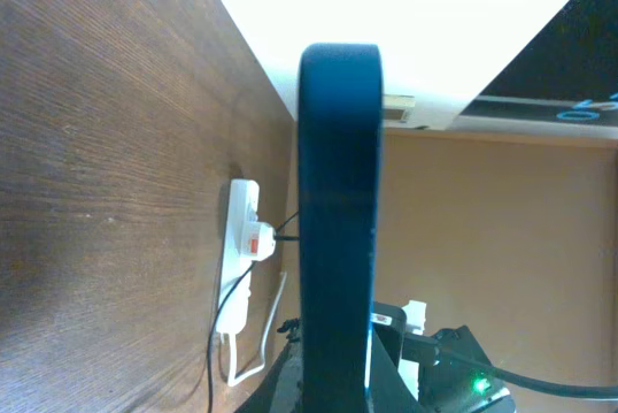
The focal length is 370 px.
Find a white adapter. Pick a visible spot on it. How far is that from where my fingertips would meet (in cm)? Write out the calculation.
Where the fingertips would meet: pixel (338, 340), depth ~ 9.5 cm
White adapter: pixel (250, 234), depth ~ 47.7 cm
Forward = object depth - fingertip depth = 47.7 - 9.5 = 38.2 cm
Right of the fingertips ~ -11.6 cm
Down from the fingertips ~ 0.0 cm
Straight-line distance = sqrt(forward**2 + right**2 + down**2) = sqrt(38.2**2 + (-11.6)**2 + 0.0**2) = 39.9 cm
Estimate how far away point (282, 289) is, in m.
0.889
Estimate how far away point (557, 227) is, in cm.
89.1
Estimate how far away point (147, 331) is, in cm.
31.9
